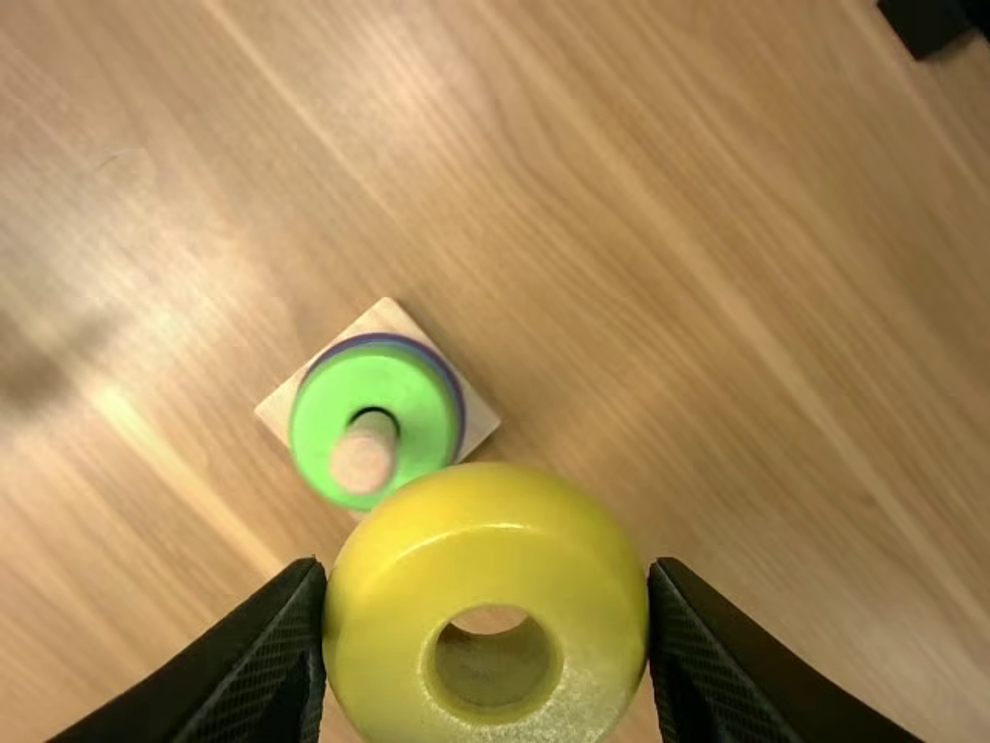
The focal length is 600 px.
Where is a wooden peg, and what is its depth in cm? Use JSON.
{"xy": [367, 452], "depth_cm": 15.0}
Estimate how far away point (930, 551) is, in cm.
35.7
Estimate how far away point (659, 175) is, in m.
0.329
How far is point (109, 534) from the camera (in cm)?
28.6
